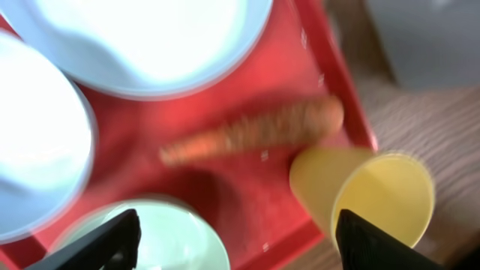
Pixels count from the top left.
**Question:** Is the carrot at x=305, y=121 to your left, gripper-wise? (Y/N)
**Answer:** N

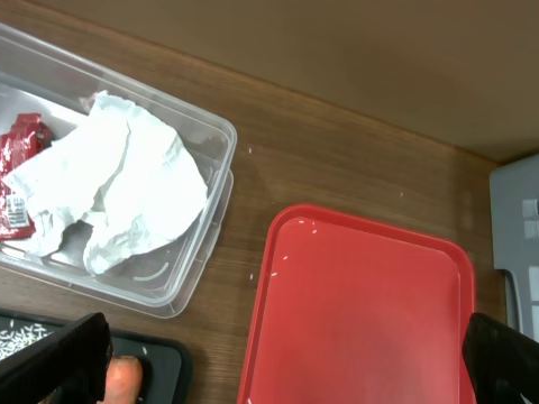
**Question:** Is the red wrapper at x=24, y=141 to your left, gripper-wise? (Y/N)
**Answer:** Y

